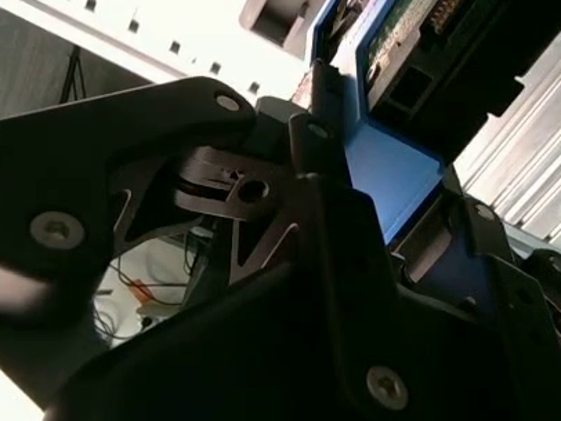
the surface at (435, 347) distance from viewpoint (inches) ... 3.2
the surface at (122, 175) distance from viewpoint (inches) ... 3.6
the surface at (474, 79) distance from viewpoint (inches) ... 4.5
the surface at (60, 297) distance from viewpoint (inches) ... 2.8
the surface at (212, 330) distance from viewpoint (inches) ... 2.8
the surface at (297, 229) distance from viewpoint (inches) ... 3.7
